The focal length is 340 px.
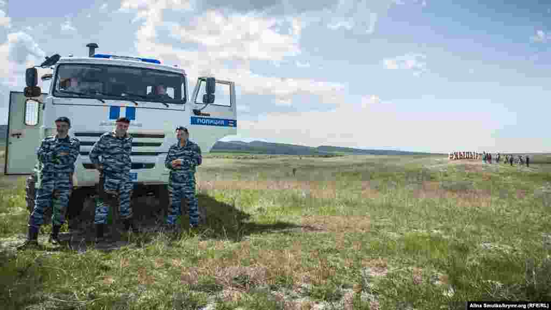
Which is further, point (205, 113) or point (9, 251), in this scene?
point (205, 113)

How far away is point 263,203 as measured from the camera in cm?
1044

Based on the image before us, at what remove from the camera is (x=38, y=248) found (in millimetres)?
5621

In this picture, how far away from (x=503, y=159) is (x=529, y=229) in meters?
53.8

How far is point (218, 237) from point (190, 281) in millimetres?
2294

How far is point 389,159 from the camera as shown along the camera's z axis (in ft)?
249

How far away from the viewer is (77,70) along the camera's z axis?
6.91 meters

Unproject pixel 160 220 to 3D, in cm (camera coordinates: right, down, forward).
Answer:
(-268, 152, 786)

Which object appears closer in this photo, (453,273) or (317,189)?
(453,273)

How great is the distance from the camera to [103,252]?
17.7ft

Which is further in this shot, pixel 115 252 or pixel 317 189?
pixel 317 189

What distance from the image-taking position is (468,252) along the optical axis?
18.6 ft

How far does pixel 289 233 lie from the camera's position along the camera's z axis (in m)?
6.87

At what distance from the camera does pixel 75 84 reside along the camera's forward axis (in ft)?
22.3

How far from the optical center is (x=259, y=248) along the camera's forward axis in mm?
5602

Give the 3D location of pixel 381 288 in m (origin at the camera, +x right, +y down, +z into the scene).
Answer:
(1.24, 1.56, 3.93)

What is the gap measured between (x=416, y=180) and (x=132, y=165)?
24.0 m

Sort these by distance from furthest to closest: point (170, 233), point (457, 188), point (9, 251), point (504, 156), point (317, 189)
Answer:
point (504, 156) → point (457, 188) → point (317, 189) → point (170, 233) → point (9, 251)

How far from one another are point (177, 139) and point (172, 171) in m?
0.71

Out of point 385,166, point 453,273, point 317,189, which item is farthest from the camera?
point 385,166

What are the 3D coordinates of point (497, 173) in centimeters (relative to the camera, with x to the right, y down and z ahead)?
(1949, 158, 2958)

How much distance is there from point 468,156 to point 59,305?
196 feet

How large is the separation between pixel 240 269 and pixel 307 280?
2.87ft
